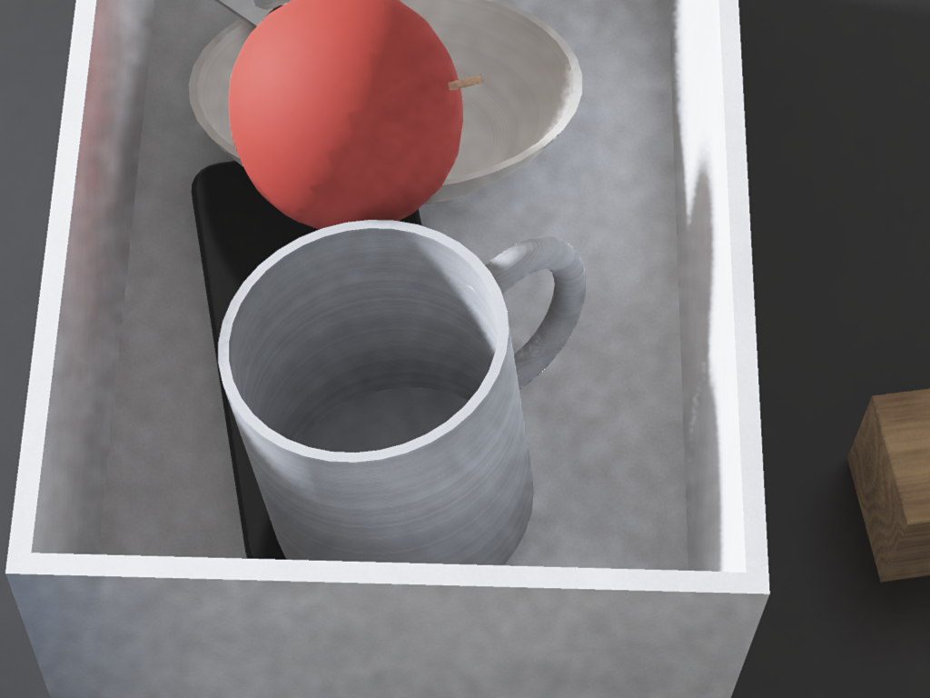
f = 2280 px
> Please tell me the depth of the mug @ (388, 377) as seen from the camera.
I'd say 737 mm.
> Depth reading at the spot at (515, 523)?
698 mm or so.
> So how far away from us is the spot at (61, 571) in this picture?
It's 597 mm away.
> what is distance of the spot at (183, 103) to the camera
Roughly 812 mm.
